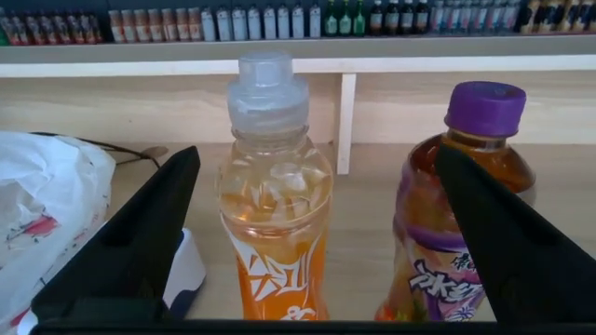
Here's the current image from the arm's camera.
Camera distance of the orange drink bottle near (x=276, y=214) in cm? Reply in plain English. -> 14.6 cm.
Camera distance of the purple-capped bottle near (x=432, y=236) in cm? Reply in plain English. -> 15.1 cm.
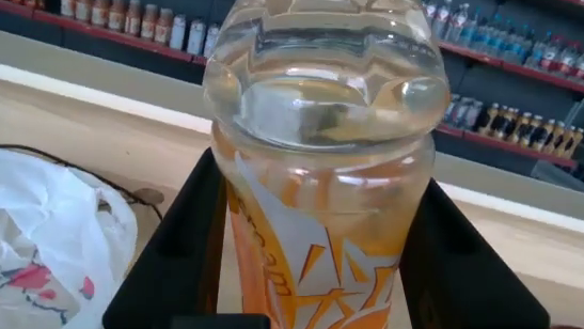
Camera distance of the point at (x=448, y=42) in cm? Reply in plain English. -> 180.4 cm.
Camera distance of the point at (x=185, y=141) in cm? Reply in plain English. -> 54.4 cm.
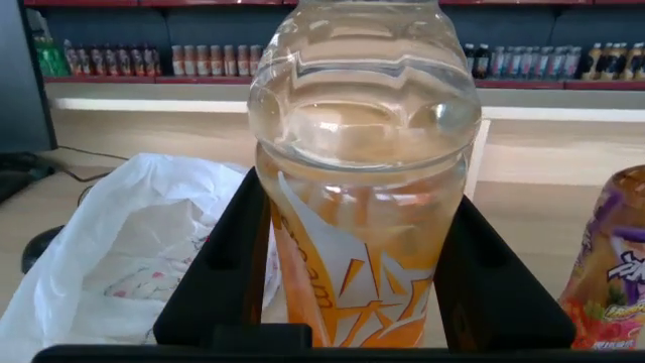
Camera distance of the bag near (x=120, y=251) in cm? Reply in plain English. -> 45.5 cm.
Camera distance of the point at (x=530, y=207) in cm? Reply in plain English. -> 56.4 cm.
